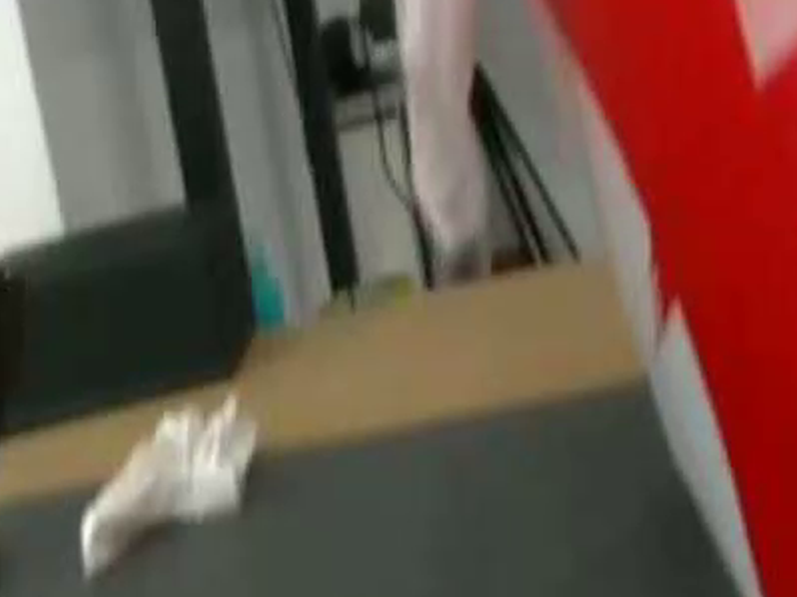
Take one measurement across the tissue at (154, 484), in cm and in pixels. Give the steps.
Physical size ≈ 9.7 cm
Opposite edges: (83, 517), (257, 437)
Size in the image = √((257 − 83)² + (517 − 437)²) = 192 px
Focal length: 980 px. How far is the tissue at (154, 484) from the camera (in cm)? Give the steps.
Distance = focal length × physical size ÷ size in the image = 980 × 9.7 ÷ 192 = 49.5 cm
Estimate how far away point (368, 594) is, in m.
0.419
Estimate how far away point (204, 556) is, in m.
0.485
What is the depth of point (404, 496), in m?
0.488
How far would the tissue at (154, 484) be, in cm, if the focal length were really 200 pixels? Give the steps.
Distance = focal length × physical size ÷ size in the image = 200 × 9.7 ÷ 192 = 10.1 cm
